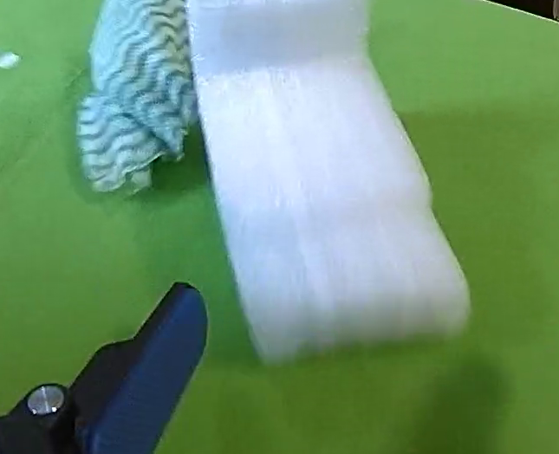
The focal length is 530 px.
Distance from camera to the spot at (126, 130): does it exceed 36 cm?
nope
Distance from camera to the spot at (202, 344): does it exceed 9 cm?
yep
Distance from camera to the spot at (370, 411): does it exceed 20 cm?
nope
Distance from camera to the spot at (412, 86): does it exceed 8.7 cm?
yep
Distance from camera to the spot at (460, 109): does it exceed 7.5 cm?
yep
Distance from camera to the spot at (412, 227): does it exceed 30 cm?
nope
